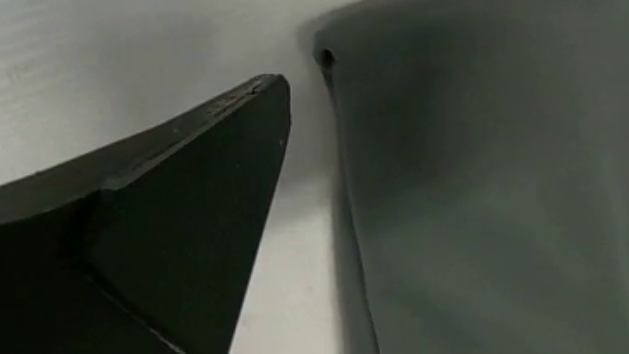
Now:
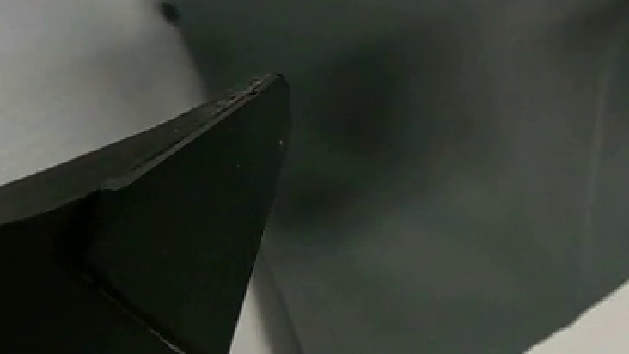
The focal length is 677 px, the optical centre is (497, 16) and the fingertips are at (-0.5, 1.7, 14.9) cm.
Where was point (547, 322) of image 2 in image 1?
out of view
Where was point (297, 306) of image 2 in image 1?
[382, 339]
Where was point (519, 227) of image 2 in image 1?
[597, 278]
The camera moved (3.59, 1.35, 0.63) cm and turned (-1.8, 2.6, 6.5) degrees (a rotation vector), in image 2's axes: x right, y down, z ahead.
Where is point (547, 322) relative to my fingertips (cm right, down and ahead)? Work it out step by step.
In image 1: out of view, so can't triangulate
Depth by eye: about 33.7 cm
Right of the camera = (x - centre x) * depth / focal length = (547 - 497) * 33.7 / 677 = 2.5 cm
Down from the camera = (y - centre y) * depth / focal length = (322 - 16) * 33.7 / 677 = 15.2 cm
Offset = (right, down, depth) - fingertips = (2.5, 15.2, 33.7) - (-0.5, 1.7, 14.9) = (3.0, 13.5, 18.8) cm
Between the fingers? no
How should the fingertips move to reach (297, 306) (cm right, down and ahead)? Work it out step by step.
In image 1: (382, 339)
Lens distortion: small
Corrected for the turn = (382, 339) rotated by (1.8, -2.6, -6.5) degrees = (388, 328)
Parallax in x = 388 - 297 = 91 px
Pixels from centre = 388 - 497 = -109 px
Depth = (focal length * move right - pixels from centre * move ahead) / parallax = (677 * 3.59 - (-109) * 0.63) / 91 = (2430.43 - (-68.67)) / 91 = 2499.1 / 91 = 27.5 cm
Right of the camera = (x - centre x) * depth / focal length = (297 - 497) * 27.5 / 677 = -8.1 cm
Down from the camera = (y - centre y) * depth / focal length = (306 - 16) * 27.5 / 677 = 11.8 cm
Offset = (right, down, depth) - fingertips = (-8.1, 11.8, 27.5) - (-0.5, 1.7, 14.9) = (-7.6, 10.1, 12.6) cm
Between the fingers? no
